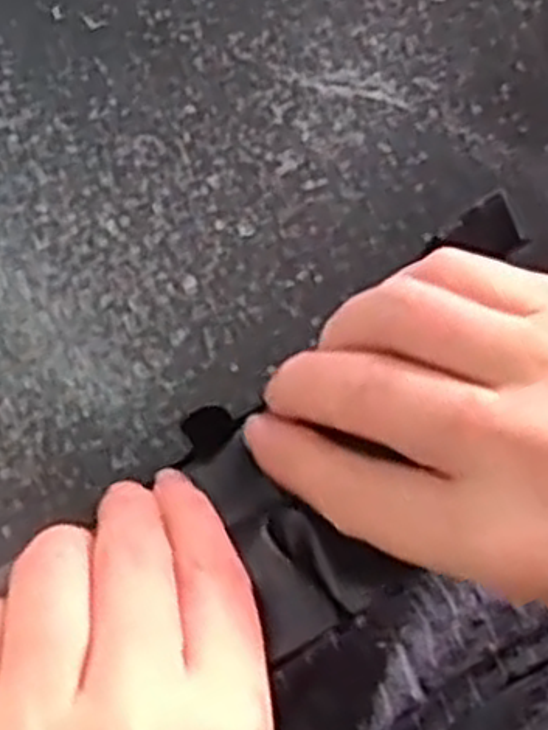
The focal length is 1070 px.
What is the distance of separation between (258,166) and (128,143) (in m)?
0.039

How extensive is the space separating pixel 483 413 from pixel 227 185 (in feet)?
0.386

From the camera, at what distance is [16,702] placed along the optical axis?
0.696 feet

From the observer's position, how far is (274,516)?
0.274 meters

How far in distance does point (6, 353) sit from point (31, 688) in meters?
0.112

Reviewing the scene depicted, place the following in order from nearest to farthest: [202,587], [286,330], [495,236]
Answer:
1. [202,587]
2. [495,236]
3. [286,330]

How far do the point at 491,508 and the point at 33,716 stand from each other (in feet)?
0.335

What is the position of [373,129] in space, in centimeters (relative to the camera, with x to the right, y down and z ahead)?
(3.0, -7.2, 32.4)

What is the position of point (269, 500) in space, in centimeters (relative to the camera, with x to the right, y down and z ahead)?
(-0.1, 3.4, 27.7)

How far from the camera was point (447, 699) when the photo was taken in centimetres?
40.8

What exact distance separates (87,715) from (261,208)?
15.7 cm

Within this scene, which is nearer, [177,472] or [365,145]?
[177,472]

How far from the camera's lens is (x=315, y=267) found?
0.317 metres

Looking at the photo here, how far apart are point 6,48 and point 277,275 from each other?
0.345ft

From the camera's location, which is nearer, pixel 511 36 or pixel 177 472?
pixel 177 472

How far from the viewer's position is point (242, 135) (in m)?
0.317

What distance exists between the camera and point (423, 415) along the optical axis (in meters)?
0.239

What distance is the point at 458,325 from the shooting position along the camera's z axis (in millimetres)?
246

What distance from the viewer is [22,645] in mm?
220

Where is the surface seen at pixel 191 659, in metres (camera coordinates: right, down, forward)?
(-0.017, 0.059, 0.226)

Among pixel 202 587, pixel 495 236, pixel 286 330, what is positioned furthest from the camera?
pixel 286 330

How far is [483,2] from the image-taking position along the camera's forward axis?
33.3cm
